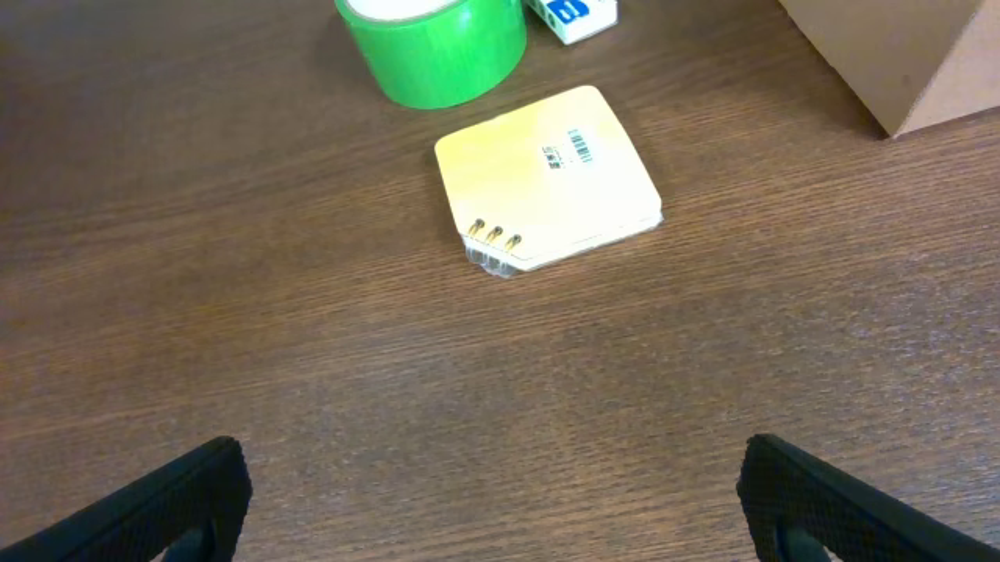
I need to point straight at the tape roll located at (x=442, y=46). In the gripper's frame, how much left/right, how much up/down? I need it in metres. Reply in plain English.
To line the gripper up with the tape roll located at (x=442, y=46) in its own frame, it should move 0.026 metres left and 0.067 metres up.

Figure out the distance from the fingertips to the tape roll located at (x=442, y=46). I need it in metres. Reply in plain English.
Distance from the claw tips to the tape roll located at (x=442, y=46) is estimated at 0.199 metres.

